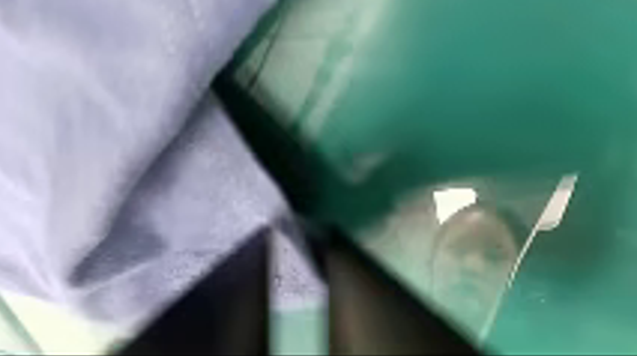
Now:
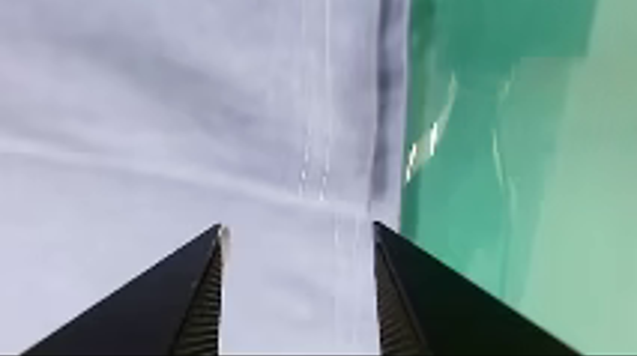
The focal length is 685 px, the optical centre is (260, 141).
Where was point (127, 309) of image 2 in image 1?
on the gripper
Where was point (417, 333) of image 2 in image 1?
on the gripper
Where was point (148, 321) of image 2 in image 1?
on the gripper
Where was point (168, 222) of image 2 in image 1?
out of view
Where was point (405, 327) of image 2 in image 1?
on the gripper
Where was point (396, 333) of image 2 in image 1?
on the gripper
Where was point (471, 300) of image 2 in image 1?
on the gripper
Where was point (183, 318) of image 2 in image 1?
on the gripper
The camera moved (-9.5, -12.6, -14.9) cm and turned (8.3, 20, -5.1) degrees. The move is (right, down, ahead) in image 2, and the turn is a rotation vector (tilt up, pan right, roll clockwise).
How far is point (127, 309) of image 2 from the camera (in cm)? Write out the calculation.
Same point in image 1: it moves with the camera, so can't triangulate
Depth ≈ 12.0 cm
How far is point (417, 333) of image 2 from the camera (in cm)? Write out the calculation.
Same point in image 1: it moves with the camera, so can't triangulate
Depth ≈ 12.4 cm
